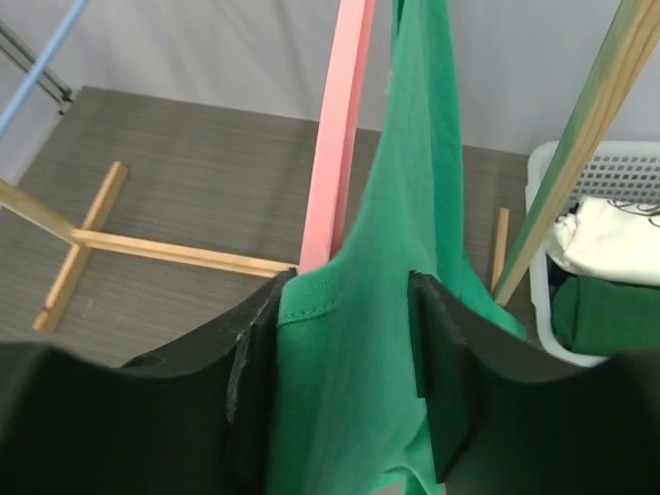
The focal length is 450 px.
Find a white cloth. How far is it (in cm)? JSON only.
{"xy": [627, 241], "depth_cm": 47.3}
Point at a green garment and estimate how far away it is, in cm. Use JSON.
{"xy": [602, 318], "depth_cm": 44.9}
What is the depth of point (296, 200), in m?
0.66
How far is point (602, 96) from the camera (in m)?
0.21
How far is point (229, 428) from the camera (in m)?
0.07
